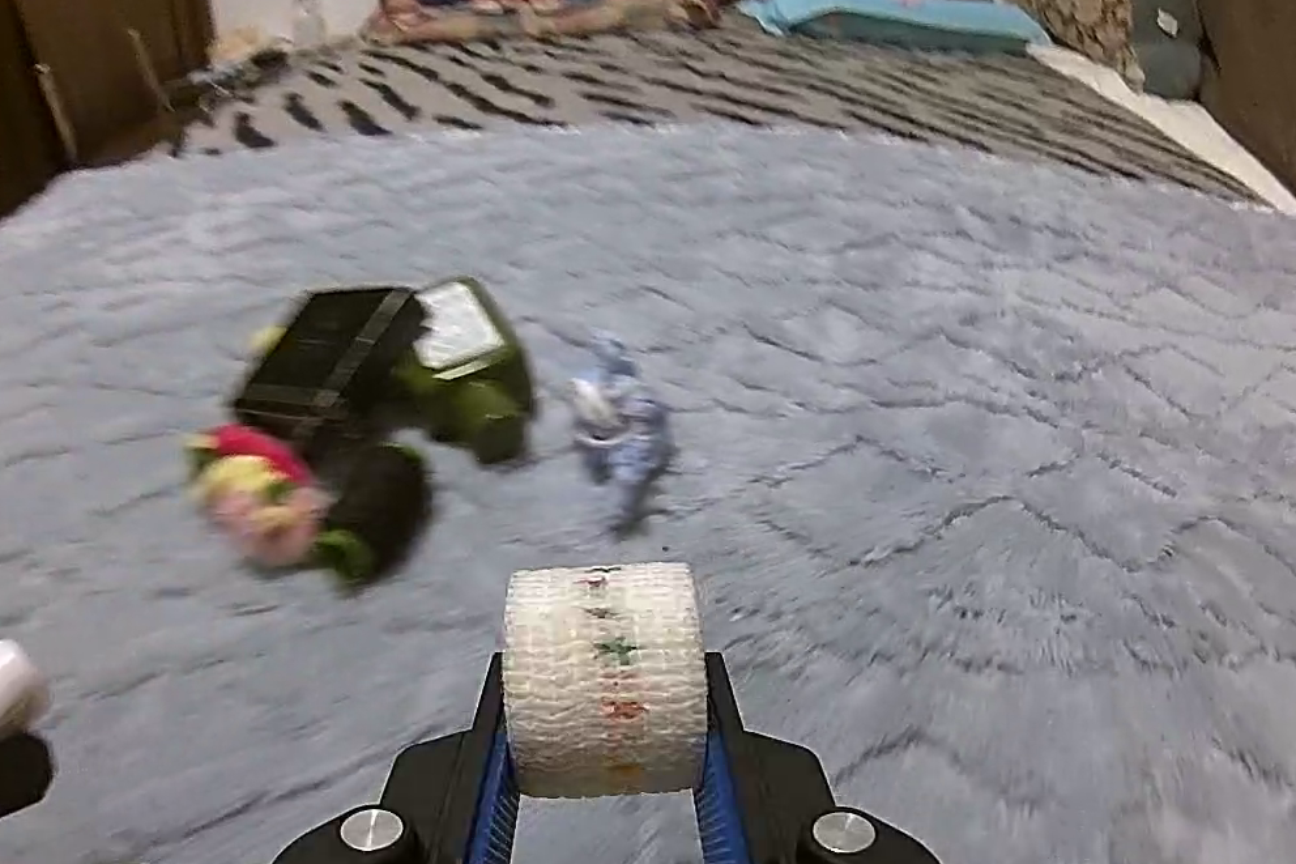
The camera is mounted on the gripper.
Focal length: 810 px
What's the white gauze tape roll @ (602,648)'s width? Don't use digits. one inch
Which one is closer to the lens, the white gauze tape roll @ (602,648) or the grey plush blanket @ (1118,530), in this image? the white gauze tape roll
